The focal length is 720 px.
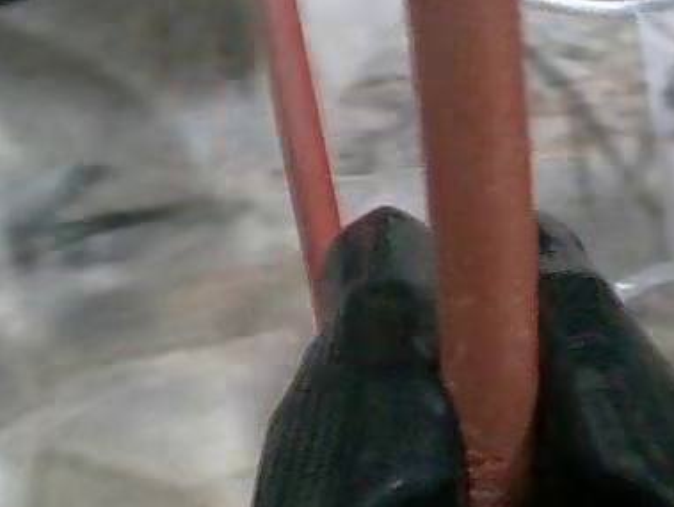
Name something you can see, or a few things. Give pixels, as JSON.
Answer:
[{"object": "thinner rod", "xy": [281, 98]}, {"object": "hanger", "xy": [459, 9]}]

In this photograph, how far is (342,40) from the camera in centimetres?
88.2

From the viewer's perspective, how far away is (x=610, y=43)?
0.994 meters

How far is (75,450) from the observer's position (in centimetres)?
76.1

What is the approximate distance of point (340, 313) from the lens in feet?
0.226

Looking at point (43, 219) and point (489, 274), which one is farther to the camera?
point (43, 219)

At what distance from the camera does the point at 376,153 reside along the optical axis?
34.90 inches

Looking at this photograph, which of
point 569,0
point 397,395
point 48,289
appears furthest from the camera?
point 569,0

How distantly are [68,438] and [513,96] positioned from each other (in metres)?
0.779

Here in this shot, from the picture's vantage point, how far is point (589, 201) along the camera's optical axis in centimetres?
97.9

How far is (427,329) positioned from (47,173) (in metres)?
0.772

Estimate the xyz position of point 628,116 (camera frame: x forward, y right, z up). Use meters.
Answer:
(1.003, 0.420, 0.197)

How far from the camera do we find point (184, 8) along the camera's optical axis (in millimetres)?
854

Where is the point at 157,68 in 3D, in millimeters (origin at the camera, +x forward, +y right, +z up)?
(834, -203, 212)

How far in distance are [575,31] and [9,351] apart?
80.1 cm

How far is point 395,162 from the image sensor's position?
0.892 m

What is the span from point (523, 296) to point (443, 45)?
0.072 ft

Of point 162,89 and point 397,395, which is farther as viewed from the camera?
point 162,89
